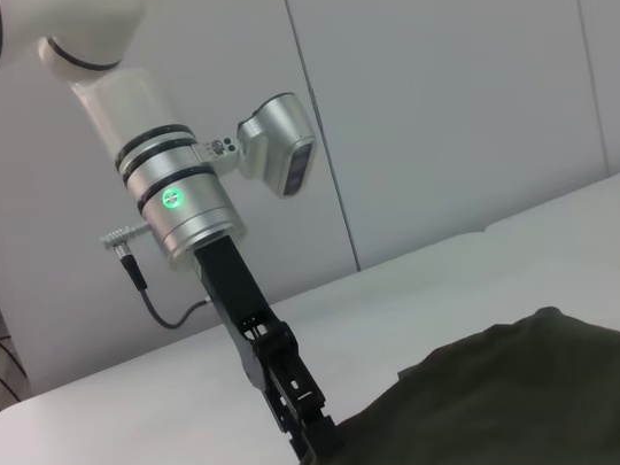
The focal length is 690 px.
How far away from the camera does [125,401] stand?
2.209ft

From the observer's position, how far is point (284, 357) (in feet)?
1.440

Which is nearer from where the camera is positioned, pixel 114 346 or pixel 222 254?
pixel 222 254

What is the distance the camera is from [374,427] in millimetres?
479

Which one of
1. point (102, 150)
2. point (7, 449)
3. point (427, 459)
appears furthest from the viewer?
point (102, 150)

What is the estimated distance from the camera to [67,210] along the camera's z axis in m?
0.766

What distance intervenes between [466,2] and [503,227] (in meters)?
0.284

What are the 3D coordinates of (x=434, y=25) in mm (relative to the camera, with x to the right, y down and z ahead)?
(153, -254, 850)

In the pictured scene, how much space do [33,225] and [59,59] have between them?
327mm

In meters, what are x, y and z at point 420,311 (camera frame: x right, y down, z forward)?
(0.109, 0.078, 0.685)

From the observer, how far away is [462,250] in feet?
2.720

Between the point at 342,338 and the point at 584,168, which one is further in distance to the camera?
the point at 584,168

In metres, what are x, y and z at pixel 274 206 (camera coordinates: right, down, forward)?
(-0.042, -0.032, 0.838)

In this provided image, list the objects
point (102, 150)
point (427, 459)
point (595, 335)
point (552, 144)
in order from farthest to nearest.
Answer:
point (552, 144)
point (102, 150)
point (595, 335)
point (427, 459)

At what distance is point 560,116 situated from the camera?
935mm

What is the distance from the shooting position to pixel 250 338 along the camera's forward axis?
0.439 meters

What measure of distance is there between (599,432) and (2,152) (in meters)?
0.618

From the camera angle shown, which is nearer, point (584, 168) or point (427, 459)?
point (427, 459)

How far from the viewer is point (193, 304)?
831 mm

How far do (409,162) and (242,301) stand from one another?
0.482 meters

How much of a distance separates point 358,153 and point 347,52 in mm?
122

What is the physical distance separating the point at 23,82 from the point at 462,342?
50.7cm

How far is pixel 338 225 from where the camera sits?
0.869 meters
